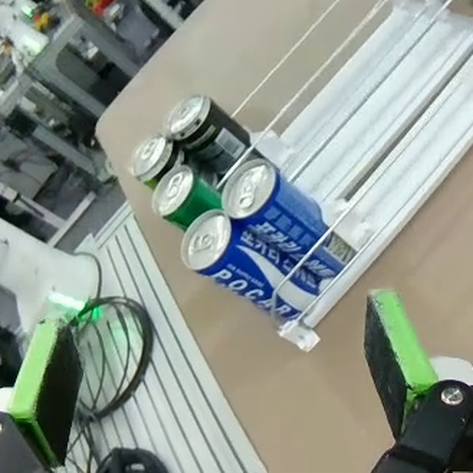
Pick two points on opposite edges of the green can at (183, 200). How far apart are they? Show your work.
Real size ≈ 4.6 cm
Edge pixels: (168, 219), (202, 180)
Size in the image = √((202 - 168)² + (219 - 180)²) = 52 px
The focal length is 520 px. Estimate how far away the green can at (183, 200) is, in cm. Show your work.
Distance = focal length × real size / size in the image = 520 × 4.6 / 52 = 46.0 cm
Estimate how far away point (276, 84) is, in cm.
70.7
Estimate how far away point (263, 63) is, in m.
0.75
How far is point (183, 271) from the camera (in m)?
0.63
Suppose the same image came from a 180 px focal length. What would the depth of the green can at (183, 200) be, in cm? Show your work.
Distance = focal length × real size / size in the image = 180 × 4.6 / 52 = 15.9 cm
